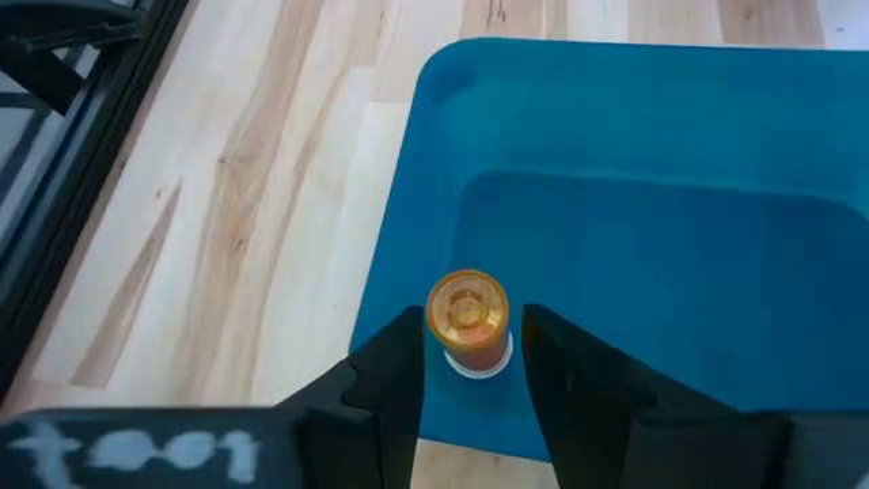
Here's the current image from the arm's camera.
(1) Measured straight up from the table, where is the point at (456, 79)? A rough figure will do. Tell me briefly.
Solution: It's 53mm up.
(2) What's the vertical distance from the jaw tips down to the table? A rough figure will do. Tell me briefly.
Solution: I'd estimate 64mm.
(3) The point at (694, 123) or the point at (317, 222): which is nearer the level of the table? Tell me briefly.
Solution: It's the point at (317, 222).
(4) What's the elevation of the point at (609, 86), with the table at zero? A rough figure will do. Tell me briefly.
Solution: Its height is 45mm.
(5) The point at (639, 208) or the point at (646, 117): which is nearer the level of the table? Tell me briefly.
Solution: The point at (639, 208) is lower.
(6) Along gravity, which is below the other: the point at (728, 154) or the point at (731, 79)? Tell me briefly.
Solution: The point at (728, 154) is lower.
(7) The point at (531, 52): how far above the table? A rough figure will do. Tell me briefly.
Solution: It's 58mm up.
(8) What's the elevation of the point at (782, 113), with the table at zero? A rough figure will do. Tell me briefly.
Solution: It's 37mm up.
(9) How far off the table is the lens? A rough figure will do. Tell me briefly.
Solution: It's 174mm up.
